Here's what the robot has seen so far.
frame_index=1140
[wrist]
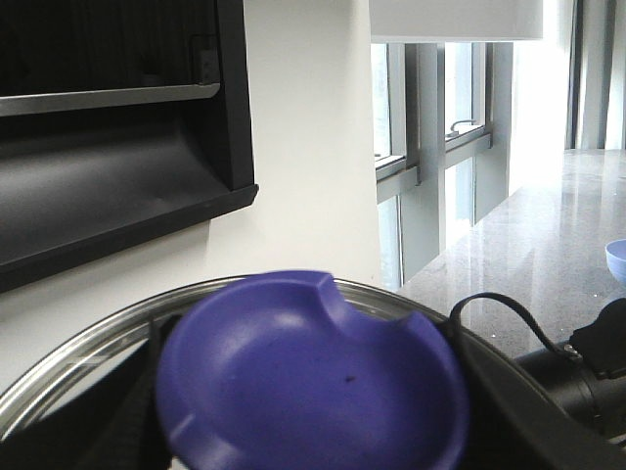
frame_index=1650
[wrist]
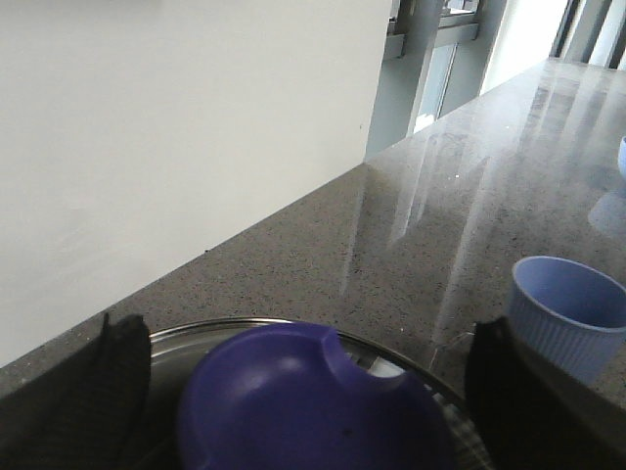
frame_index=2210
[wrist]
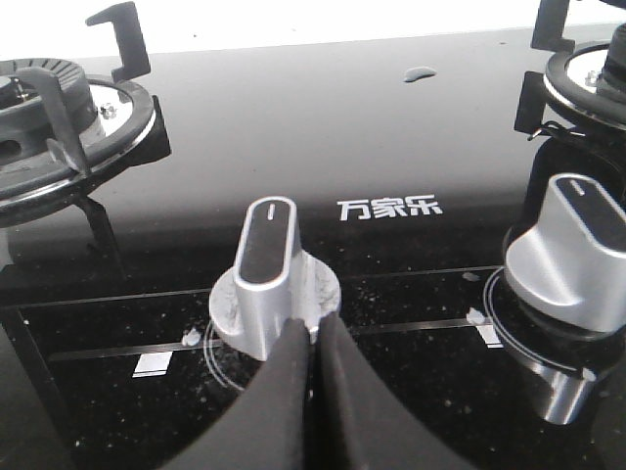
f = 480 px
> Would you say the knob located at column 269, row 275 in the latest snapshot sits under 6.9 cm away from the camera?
Nope.
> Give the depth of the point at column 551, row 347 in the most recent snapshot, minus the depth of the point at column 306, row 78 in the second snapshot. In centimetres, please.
-40.3 cm.
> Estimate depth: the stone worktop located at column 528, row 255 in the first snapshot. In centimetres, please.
112.0 cm.
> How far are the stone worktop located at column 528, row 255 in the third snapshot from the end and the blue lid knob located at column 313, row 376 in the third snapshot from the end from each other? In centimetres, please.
114.4 cm.
